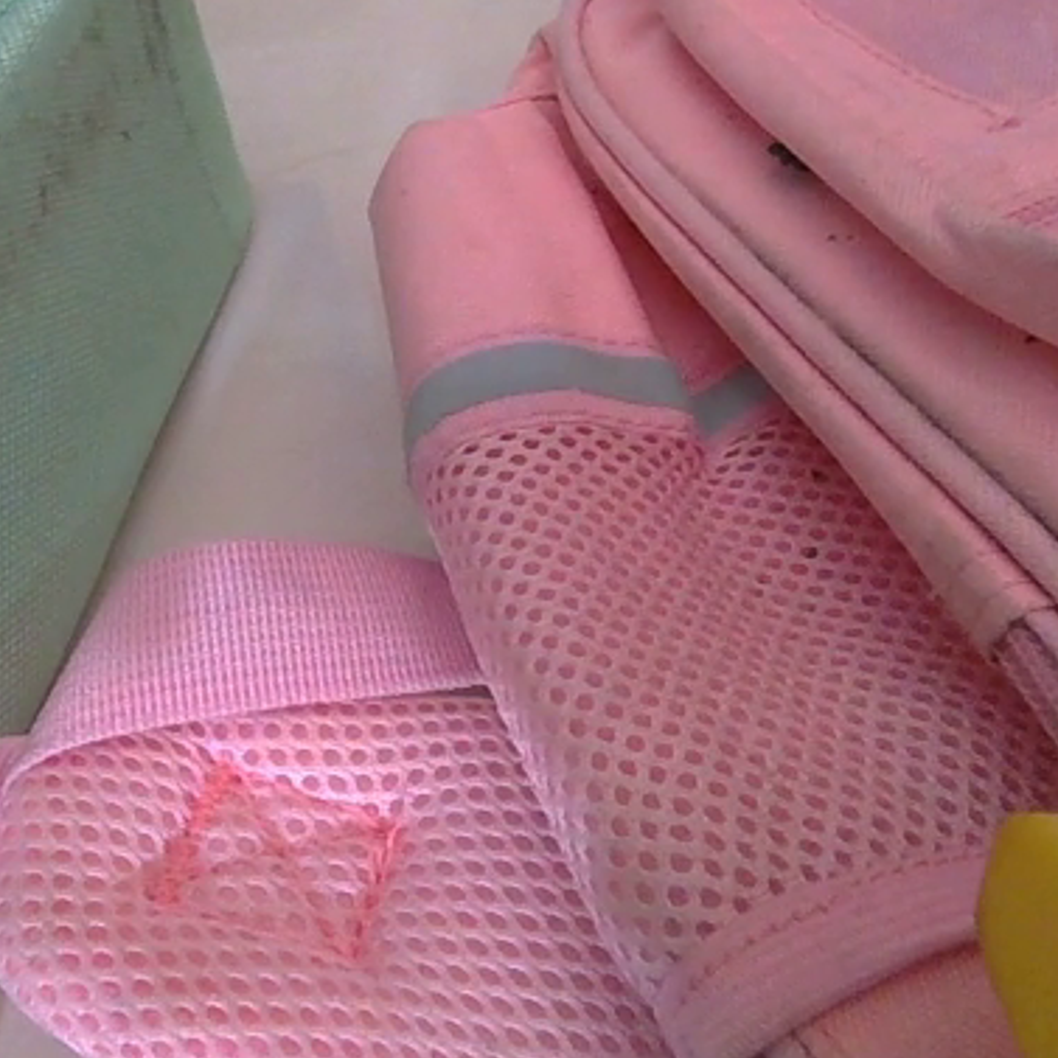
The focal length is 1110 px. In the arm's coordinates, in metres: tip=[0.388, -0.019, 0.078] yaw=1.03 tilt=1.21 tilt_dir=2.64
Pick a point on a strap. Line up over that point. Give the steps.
Strap: at (228, 630)
Spot straight below the gripper: (466, 1033)
Error right in the image ≈ -0.031 m
Error up in the image ≈ 0.052 m
Image right, in the arm's axes = (cos(yaw), sin(yaw)) = (cos(1.03), sin(1.03)) = (0.515, 0.857)
Image up, in the arm's axes = (-sin(yaw), cos(yaw)) = (-0.857, 0.515)
Move = error right * image right + error up * image up = -0.031 * (0.515, 0.857) + 0.052 * (-0.857, 0.515) = (-0.061, 0.000) m
Target = tip + move = (0.388, -0.019) + (-0.061, 0.000) = (0.327, -0.019) m
Length of the move = sqrt((-0.061)^2 + 0.000^2) = 0.061 m
Lined up before the move (within 0.02 m)? 0.061 >= 0.02, so no
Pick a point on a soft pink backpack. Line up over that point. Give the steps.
Soft pink backpack: at (840, 307)
Spot straight below the gripper: (466, 1033)
Error right in the image ≈ 0.055 m
Error up in the image ≈ 0.072 m
Image right, in the arm's axes = (cos(yaw), sin(yaw)) = (cos(1.03), sin(1.03)) = (0.515, 0.857)
Image up, in the arm's axes = (-sin(yaw), cos(yaw)) = (-0.857, 0.515)
Move = error right * image right + error up * image up = 0.055 * (0.515, 0.857) + 0.072 * (-0.857, 0.515) = (-0.033, 0.084) m
Target = tip + move = (0.388, -0.019) + (-0.033, 0.084) = (0.355, 0.065) m
Length of the move = sqrt((-0.033)^2 + 0.084^2) = 0.090 m
Lined up before the move (within 0.02 m)? 0.090 >= 0.02, so no
